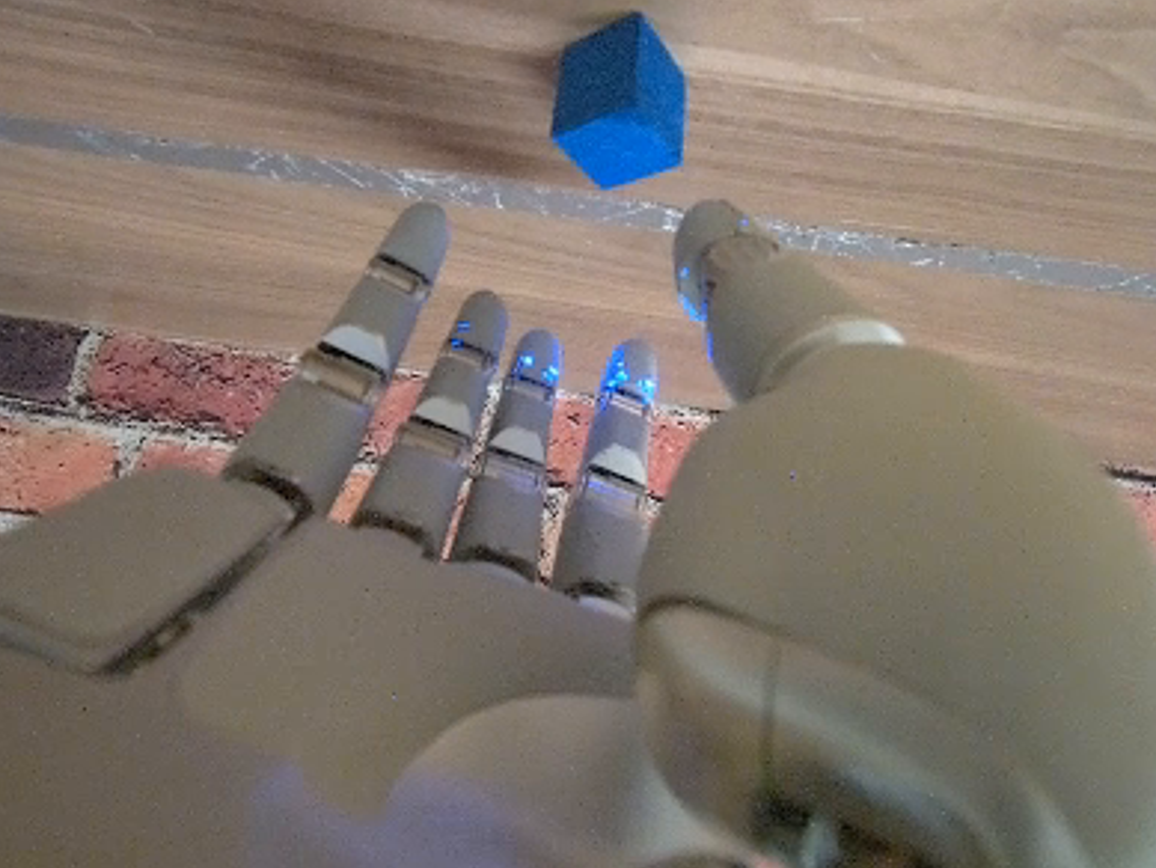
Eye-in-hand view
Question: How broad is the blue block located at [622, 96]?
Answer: Probably around 3.8 centimeters.

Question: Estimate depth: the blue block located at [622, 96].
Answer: I'd estimate 15.9 centimeters.

